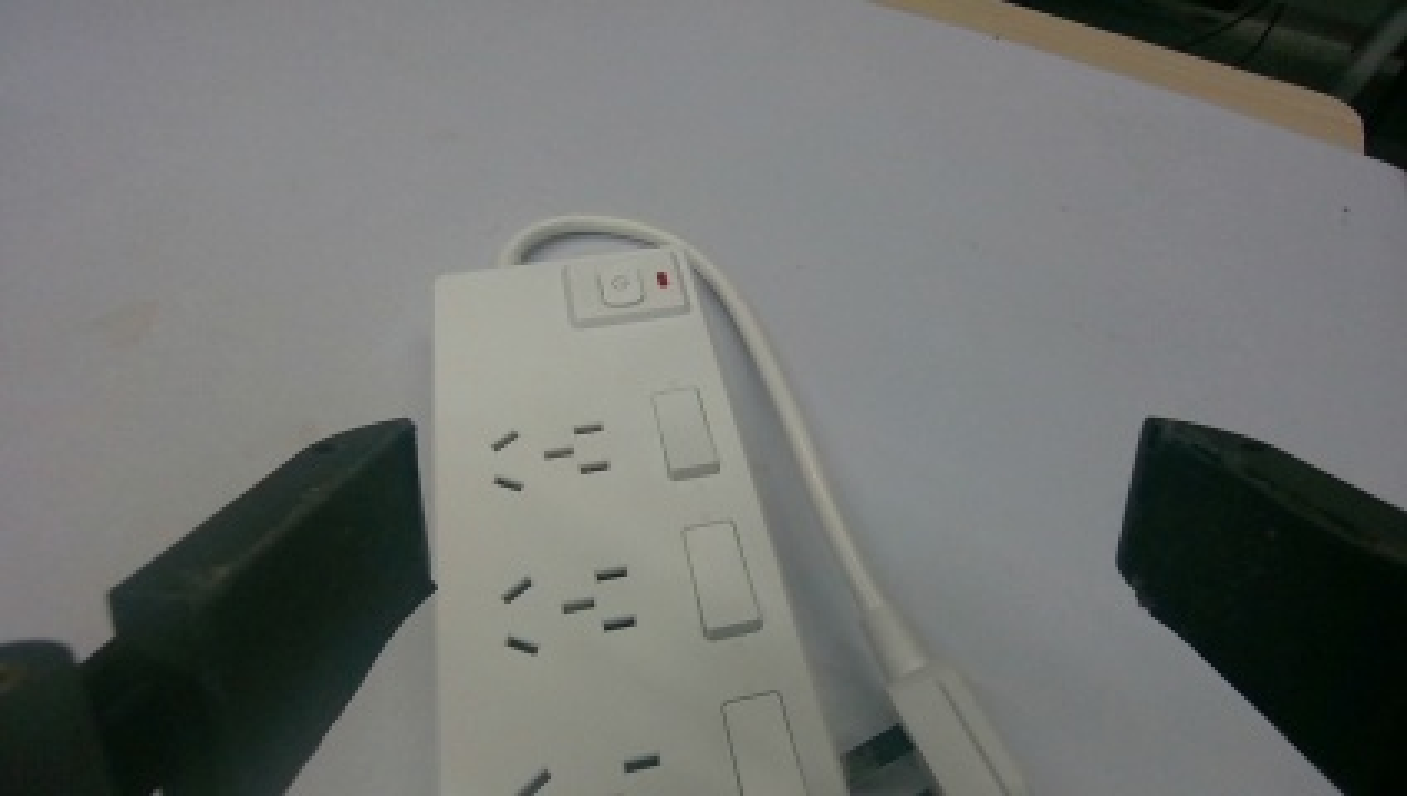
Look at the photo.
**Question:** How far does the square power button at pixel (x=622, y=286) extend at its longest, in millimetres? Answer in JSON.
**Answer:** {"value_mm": 36}

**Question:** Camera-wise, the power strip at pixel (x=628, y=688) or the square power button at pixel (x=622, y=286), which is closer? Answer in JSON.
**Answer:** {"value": "power strip"}

